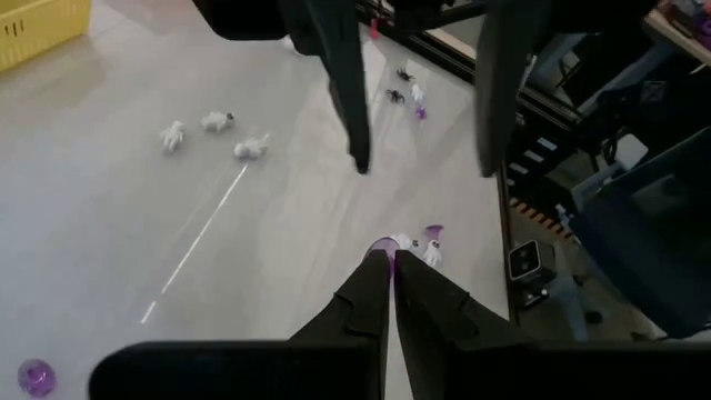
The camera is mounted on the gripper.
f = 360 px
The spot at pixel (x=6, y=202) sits 26.1 centimeters from the camera.
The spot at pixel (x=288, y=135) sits 41.9 centimeters from the camera.
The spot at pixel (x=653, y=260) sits 131.8 centimeters from the camera.
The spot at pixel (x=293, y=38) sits 14.8 centimeters from the camera.
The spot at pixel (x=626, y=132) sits 78.1 centimeters from the camera.
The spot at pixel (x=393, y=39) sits 68.0 centimeters from the camera.
